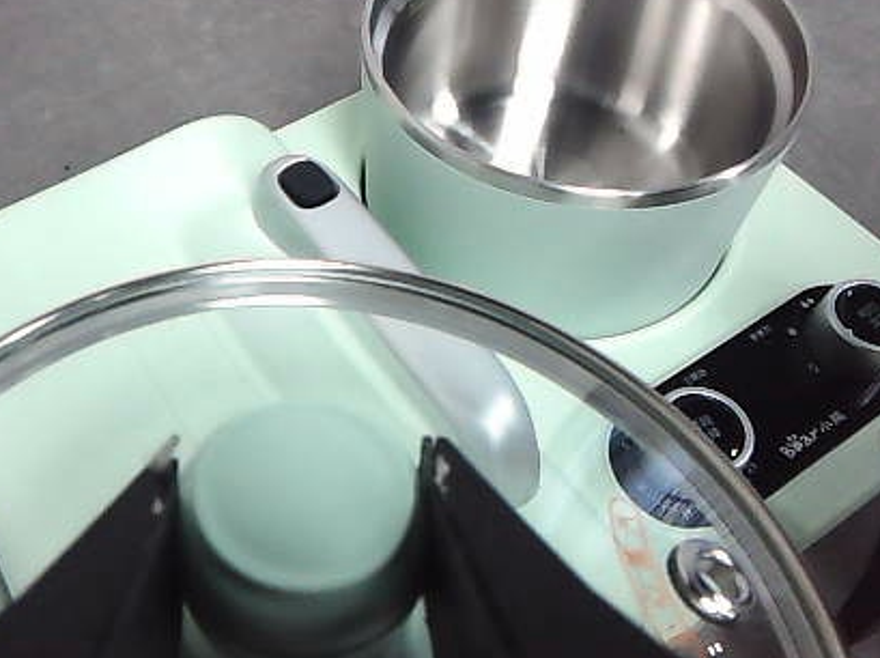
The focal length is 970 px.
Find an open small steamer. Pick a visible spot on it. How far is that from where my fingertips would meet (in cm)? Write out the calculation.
Where the fingertips would meet: pixel (310, 480), depth ~ 12.3 cm
Open small steamer: pixel (577, 140), depth ~ 42.5 cm
Forward = object depth - fingertip depth = 42.5 - 12.3 = 30.2 cm
Right of the fingertips ~ 11.8 cm
Down from the fingertips ~ -7.6 cm
Straight-line distance = sqrt(forward**2 + right**2 + down**2) = sqrt(30.2**2 + 11.8**2 + (-7.6)**2) = 33.3 cm
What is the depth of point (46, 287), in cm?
35.8
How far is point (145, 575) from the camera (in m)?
0.09
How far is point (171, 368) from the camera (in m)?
0.28
